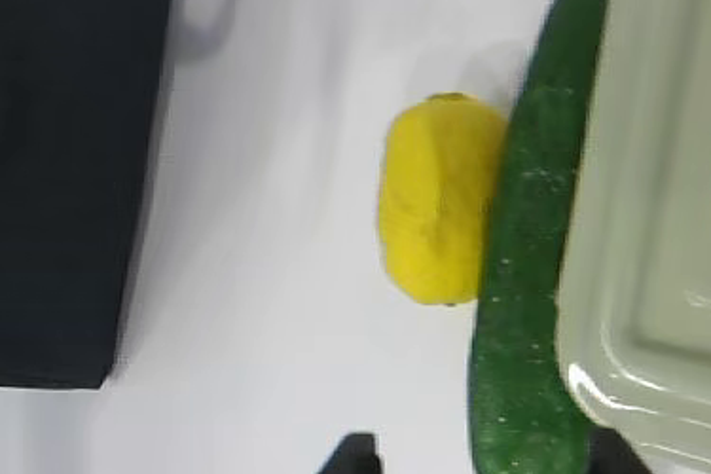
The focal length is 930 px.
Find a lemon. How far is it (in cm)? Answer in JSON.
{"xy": [437, 198], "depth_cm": 28.5}
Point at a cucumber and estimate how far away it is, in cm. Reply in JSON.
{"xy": [531, 287], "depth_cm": 27.0}
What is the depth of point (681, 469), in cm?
28.0
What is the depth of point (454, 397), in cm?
33.4
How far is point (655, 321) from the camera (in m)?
0.22
